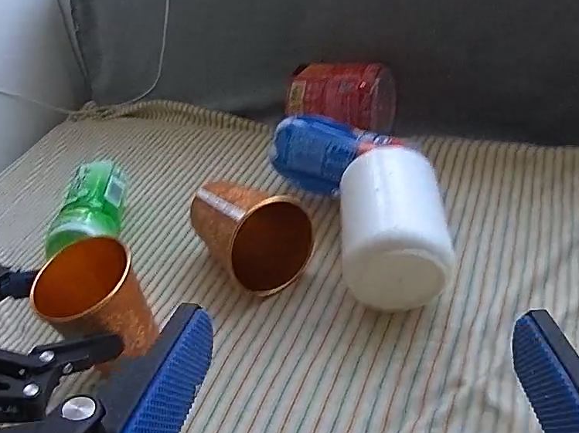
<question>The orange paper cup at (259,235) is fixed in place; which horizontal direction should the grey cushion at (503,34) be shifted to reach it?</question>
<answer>Left.</answer>
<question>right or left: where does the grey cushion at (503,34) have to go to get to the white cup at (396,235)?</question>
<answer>Left.</answer>
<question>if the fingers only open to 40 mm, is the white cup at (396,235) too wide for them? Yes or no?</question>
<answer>Yes.</answer>
